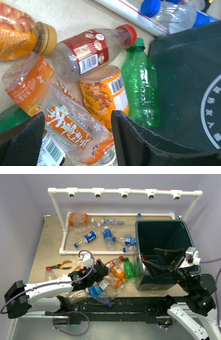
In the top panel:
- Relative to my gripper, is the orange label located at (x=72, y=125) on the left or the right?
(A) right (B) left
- B
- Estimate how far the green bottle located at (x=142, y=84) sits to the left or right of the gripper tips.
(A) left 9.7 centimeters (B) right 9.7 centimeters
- B
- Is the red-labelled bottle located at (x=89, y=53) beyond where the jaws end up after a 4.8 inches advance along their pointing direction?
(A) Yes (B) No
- B
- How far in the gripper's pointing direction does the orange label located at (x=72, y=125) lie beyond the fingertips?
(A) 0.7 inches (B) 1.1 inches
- A
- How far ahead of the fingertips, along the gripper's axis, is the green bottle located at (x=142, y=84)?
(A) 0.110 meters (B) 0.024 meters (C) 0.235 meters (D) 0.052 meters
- A
